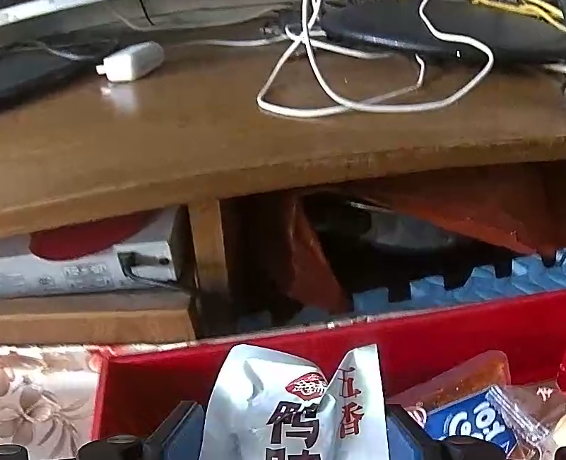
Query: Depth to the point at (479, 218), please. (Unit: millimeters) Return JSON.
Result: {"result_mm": 398}
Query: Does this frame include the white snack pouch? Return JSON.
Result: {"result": true}
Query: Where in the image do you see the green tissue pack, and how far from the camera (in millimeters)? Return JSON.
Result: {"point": null, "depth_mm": null}
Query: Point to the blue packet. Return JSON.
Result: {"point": [466, 422]}
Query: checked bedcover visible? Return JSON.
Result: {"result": false}
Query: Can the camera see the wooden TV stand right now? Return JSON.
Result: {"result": true}
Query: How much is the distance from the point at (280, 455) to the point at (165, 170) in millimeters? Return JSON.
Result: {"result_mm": 189}
